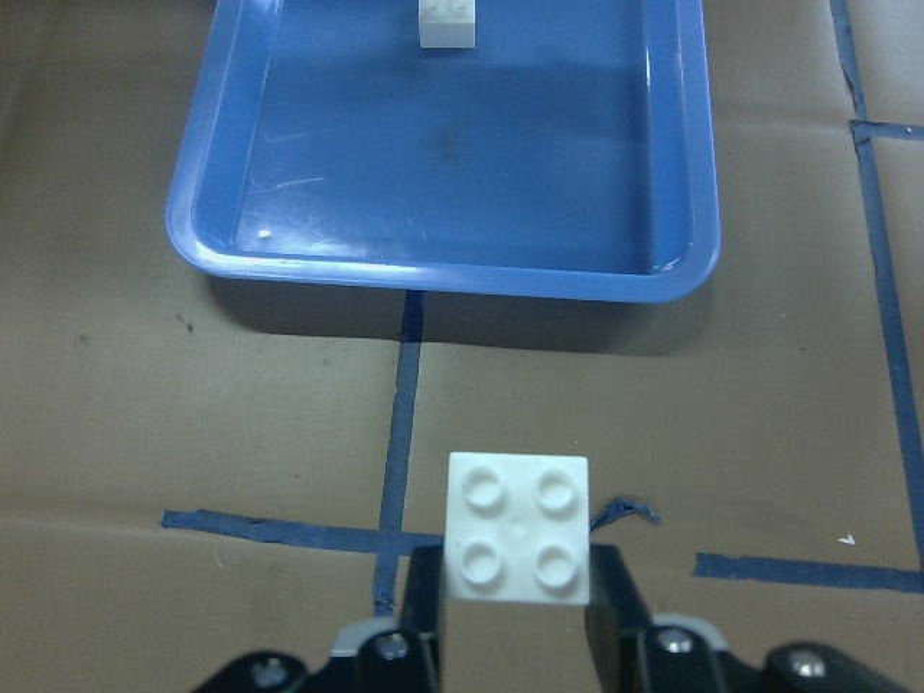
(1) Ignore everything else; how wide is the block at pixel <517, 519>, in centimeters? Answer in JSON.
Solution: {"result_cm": 3.1}
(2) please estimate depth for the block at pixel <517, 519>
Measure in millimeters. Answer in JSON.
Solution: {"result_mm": 146}
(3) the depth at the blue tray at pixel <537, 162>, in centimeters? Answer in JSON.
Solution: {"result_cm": 36.5}
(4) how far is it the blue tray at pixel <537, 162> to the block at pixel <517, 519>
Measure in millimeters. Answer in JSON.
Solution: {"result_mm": 260}
